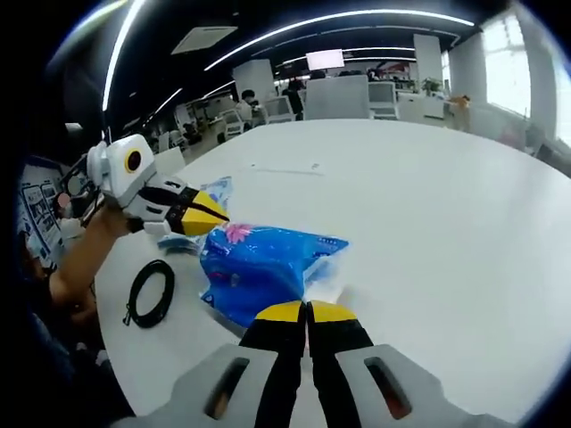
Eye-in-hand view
[request] the spot at column 382, row 144 or the spot at column 319, row 218 nearer to camera
Answer in JSON.
[reply] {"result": "spot at column 319, row 218"}
[request] Is the spot at column 274, row 192 nearer the camera than the spot at column 267, row 244 is? Answer in JSON.
[reply] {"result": false}
[request] How far is the spot at column 380, row 316 from me, looking through this camera? Use millimeters. Answer in JSON.
[reply] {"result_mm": 156}
[request] Which is nearer to us in this shot, the spot at column 340, row 121 or the spot at column 189, row 103? Answer in JSON.
[reply] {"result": "spot at column 340, row 121"}
